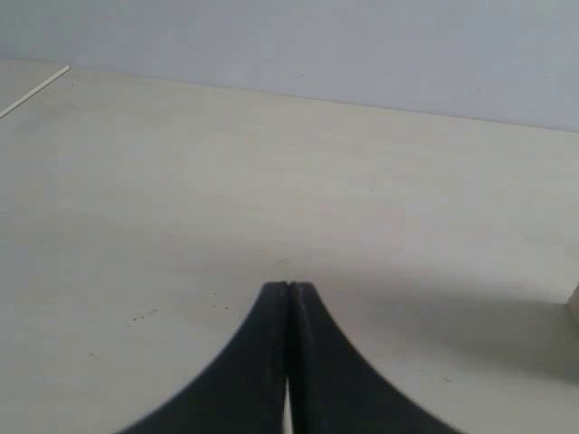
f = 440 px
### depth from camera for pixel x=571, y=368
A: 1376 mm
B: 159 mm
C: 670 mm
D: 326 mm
D

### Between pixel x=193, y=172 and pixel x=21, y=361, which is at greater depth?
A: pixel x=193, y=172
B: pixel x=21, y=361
A

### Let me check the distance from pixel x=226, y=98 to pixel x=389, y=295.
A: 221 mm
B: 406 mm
B

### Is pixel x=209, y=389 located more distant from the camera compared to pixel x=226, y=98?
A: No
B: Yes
A

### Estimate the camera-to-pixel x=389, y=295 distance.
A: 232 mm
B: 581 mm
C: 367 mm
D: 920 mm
C

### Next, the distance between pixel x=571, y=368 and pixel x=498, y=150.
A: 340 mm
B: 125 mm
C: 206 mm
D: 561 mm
A

